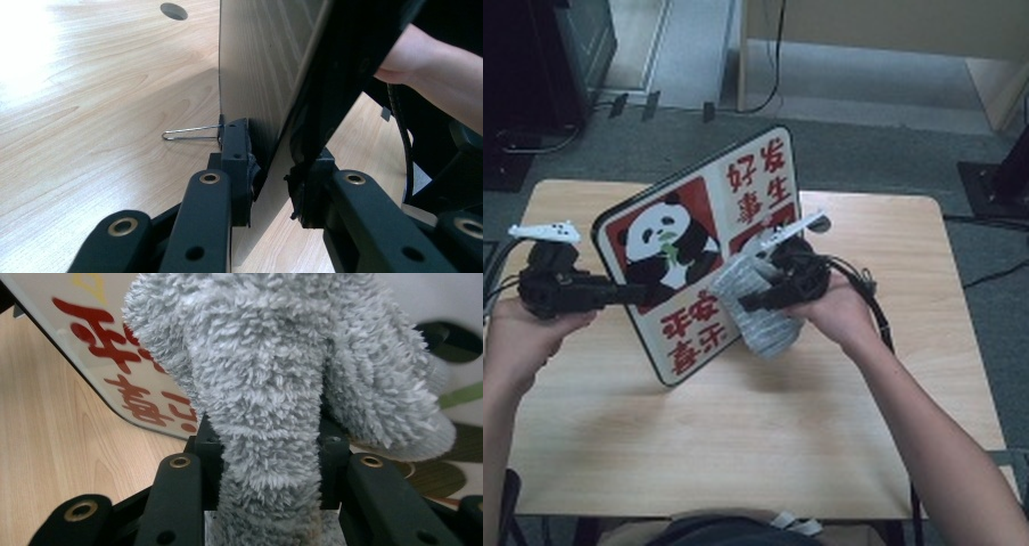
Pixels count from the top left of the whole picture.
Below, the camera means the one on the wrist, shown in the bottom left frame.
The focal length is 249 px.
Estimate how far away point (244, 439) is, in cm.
7.1
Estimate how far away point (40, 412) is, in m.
0.282
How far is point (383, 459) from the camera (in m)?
0.074
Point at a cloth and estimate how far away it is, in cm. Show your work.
Location: (273, 375)
Endpoints: (210, 415), (423, 339)
Size in the image = √((423 − 210)² + (415 − 339)²) = 226 px
Real size ≈ 6.2 cm
Depth = focal length × real size ÷ size in the image = 249 × 6.2 ÷ 226 = 6.8 cm
